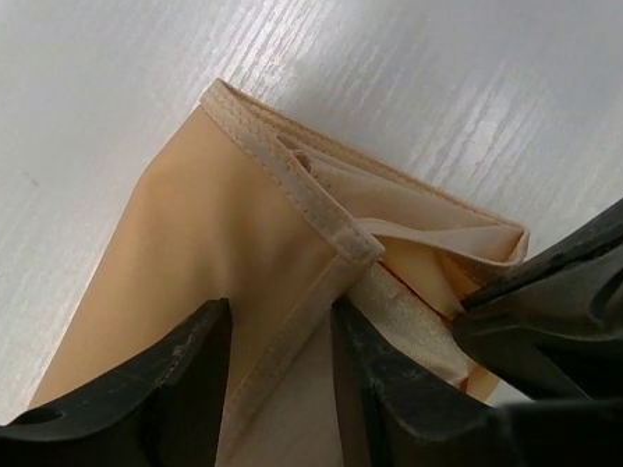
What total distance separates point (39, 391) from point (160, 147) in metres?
0.081

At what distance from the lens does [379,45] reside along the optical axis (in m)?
0.168

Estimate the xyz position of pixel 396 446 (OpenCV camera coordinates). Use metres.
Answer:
(0.009, 0.022, 0.055)

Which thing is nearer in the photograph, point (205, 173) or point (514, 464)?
point (514, 464)

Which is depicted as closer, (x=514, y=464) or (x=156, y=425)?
(x=514, y=464)

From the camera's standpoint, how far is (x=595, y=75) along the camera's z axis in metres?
0.178

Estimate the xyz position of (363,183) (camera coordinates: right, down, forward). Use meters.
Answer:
(0.014, -0.014, 0.154)

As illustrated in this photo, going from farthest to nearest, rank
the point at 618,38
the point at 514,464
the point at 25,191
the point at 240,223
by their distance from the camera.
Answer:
the point at 618,38
the point at 25,191
the point at 240,223
the point at 514,464

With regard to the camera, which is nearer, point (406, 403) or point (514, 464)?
point (514, 464)

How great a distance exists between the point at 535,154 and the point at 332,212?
0.085 metres

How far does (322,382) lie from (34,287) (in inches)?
3.52

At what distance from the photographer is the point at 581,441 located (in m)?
0.033

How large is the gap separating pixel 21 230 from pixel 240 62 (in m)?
0.081

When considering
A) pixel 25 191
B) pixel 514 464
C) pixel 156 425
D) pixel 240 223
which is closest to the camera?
pixel 514 464

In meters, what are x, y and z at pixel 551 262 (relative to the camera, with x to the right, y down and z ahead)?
(0.044, 0.005, 0.100)

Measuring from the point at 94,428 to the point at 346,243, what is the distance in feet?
0.254

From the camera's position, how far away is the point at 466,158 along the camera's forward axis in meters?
0.173

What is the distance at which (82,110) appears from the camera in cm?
15.8

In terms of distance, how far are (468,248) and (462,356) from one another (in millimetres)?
28

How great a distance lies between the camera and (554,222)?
17.8 cm

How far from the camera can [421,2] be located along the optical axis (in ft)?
0.555

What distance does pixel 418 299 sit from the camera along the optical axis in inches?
5.39

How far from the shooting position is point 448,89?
0.563 feet
